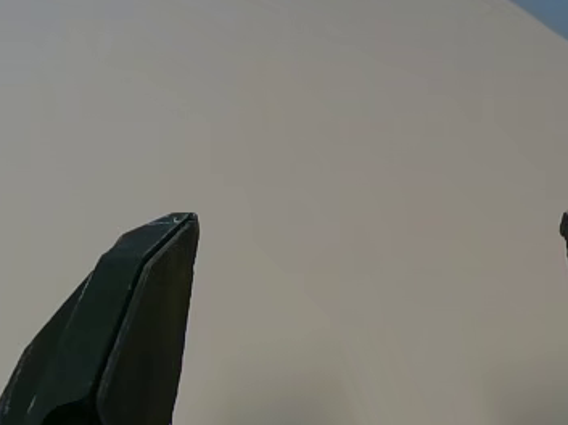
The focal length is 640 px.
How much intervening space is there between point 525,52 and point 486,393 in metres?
0.27

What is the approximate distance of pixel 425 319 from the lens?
0.679 ft

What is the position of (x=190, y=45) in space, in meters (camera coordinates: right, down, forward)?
(-0.057, -0.103, 0.394)

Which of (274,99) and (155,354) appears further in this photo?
(274,99)

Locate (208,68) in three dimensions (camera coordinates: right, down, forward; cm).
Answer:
(-4.3, -8.2, 36.5)

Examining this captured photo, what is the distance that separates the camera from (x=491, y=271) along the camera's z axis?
0.23 m

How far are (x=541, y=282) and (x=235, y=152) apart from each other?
144mm

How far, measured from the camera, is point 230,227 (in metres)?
0.25

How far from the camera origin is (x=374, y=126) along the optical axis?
31.1 cm

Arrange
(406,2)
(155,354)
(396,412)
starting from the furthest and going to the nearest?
(406,2) > (396,412) > (155,354)

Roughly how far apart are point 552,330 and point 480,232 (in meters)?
0.05

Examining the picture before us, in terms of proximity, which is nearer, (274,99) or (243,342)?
(243,342)

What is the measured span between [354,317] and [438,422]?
0.04 metres

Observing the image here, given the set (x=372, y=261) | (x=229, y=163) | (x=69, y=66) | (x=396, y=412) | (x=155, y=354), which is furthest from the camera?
(x=69, y=66)

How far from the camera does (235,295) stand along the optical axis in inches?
8.55

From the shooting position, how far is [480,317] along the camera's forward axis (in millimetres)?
206

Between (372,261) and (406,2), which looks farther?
(406,2)

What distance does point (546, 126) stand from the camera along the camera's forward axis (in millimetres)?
311

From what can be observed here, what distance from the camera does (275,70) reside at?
36.5 cm

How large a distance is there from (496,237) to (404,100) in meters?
0.12

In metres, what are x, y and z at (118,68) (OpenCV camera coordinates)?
(-0.094, -0.082, 0.366)

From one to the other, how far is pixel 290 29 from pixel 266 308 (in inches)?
9.99

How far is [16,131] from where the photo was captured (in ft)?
1.01
